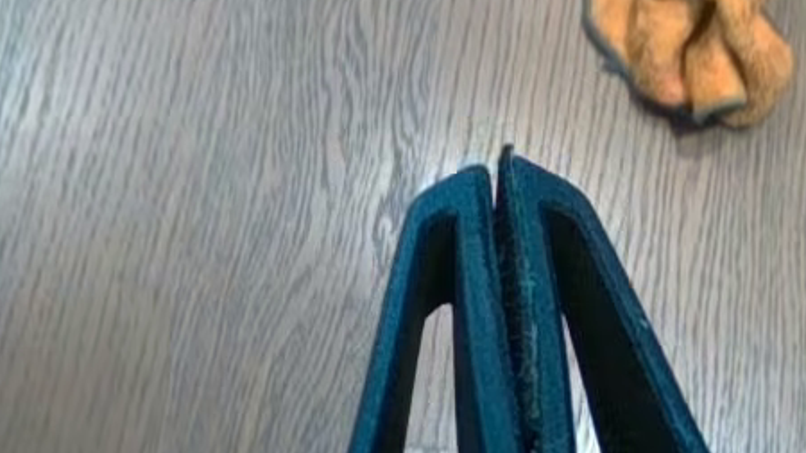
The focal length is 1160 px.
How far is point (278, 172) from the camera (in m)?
0.690
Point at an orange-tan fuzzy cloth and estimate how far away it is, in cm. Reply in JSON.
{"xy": [690, 42], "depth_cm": 67.9}
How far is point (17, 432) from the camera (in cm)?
64.7
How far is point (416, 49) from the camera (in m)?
0.713
